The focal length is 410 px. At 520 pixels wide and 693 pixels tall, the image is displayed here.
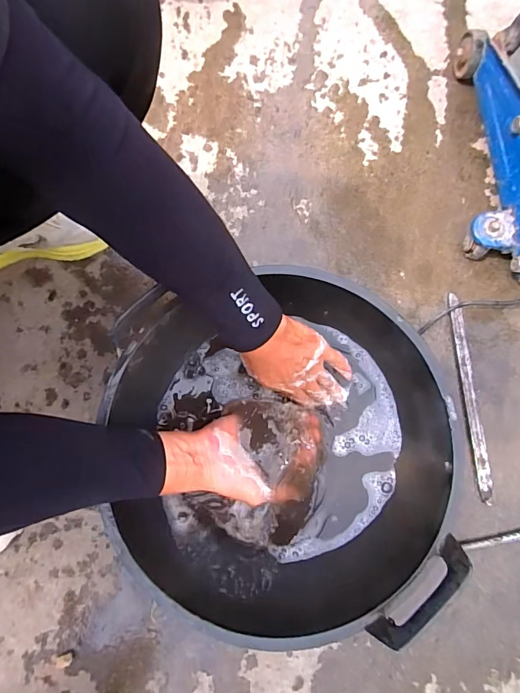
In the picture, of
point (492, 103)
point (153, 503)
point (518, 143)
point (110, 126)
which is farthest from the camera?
point (492, 103)

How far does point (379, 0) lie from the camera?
2.331 ft

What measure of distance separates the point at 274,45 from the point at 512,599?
0.881 m

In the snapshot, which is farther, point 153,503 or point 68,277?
point 68,277

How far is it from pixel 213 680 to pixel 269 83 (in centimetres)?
84.9

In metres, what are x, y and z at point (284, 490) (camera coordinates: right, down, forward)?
(0.027, 0.158, 0.446)

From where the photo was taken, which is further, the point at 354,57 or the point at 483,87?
the point at 354,57

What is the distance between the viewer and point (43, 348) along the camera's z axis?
0.567 metres

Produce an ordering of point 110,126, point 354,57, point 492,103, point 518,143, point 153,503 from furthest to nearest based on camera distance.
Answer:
point 354,57, point 492,103, point 518,143, point 153,503, point 110,126

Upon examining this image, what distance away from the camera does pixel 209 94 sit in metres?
0.653

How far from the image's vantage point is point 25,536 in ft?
1.696

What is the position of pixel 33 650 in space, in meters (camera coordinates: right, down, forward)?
(-0.274, 0.369, 0.495)

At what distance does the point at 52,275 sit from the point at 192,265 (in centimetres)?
36.4

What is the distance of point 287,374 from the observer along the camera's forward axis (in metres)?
0.464

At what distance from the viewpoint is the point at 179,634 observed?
50.5 centimetres

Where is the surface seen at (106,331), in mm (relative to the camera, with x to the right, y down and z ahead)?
(-215, -21, 575)

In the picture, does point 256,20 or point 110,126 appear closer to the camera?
point 110,126

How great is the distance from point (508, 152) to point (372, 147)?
0.622ft

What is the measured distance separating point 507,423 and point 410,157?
42.4 centimetres

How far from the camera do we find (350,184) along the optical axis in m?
0.633

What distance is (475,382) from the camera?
1.880ft

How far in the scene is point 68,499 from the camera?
0.340 meters

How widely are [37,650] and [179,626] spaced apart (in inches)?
6.77
